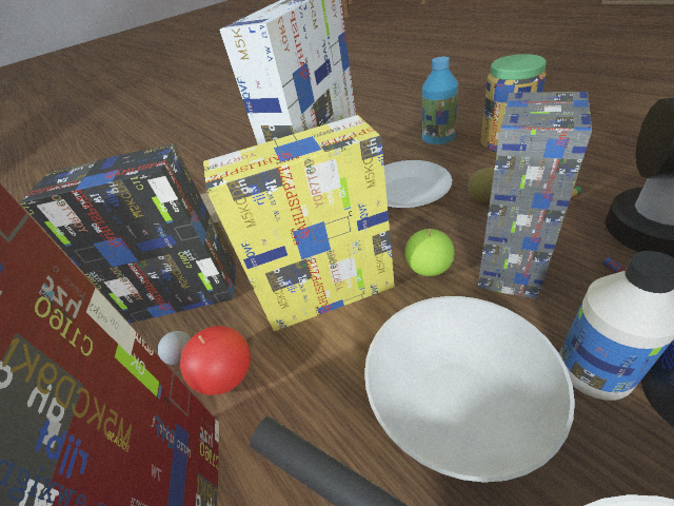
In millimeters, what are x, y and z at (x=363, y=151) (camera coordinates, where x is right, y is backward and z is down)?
(25, -335, -94)

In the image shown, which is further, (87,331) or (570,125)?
(570,125)

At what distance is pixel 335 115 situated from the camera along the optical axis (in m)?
0.543

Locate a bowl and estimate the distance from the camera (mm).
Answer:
[469,389], 353 mm

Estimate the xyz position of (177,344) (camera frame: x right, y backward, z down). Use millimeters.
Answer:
(-183, -415, 105)

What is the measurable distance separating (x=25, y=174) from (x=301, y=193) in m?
1.039

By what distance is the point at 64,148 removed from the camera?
1.080 m

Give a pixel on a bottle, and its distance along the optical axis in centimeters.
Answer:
[621, 327], 27.1 centimeters

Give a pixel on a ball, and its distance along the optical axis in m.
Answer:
(173, 347), 0.413 m

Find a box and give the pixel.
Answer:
[137, 232]

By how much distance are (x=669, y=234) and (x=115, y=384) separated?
0.561 meters

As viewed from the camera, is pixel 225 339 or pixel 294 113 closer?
pixel 225 339

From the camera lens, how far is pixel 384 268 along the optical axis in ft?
1.447

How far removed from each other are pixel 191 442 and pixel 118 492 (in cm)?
10.3

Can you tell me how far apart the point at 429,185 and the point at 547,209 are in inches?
11.46

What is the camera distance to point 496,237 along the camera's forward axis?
1.262 ft

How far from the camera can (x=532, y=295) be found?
0.418 m

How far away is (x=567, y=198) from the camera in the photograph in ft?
1.070

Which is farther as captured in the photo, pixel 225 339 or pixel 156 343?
pixel 156 343

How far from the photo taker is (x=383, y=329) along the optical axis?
36.3 cm

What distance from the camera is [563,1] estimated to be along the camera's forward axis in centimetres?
136.1
